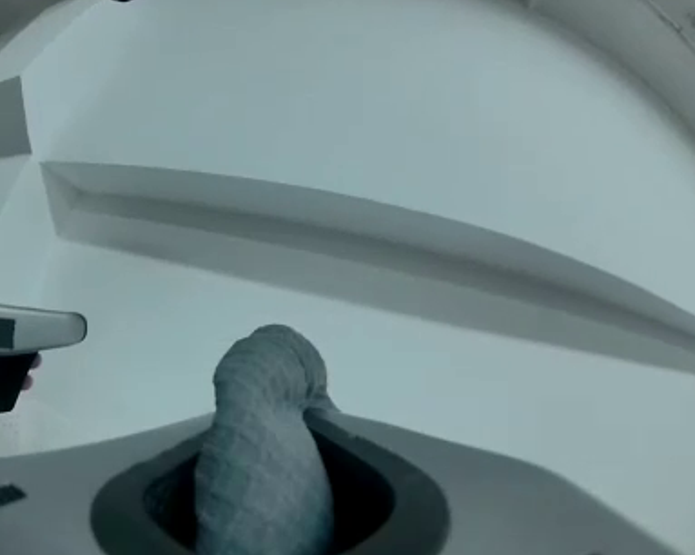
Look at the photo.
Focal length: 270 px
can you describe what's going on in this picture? it's a wide, curved-looking view of a mostly plain, pale scene with a blue-grey tint. a long ledge runs across it, and a grey, textured, bent shape pokes up from a dark opening at the bottom. part of a light, rounded-end object comes in from the left edge.
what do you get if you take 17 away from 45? 28
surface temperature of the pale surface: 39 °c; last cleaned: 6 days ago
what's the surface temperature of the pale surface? the pale surface is at 39 °c.
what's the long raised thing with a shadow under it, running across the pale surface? a long ledge
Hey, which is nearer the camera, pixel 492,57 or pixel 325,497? pixel 325,497
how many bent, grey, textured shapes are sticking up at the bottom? just one
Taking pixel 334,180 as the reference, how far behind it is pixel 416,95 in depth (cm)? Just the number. 10.7
